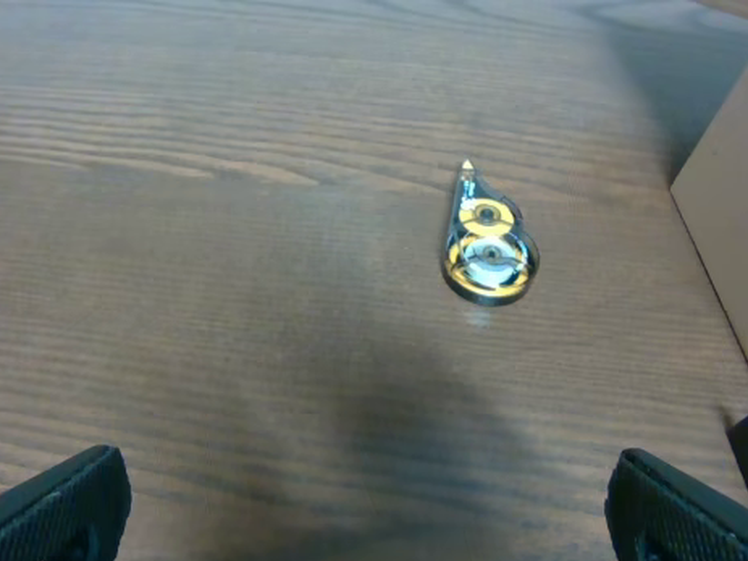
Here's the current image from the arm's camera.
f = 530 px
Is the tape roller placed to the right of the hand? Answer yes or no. yes
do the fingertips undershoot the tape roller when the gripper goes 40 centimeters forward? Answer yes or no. no
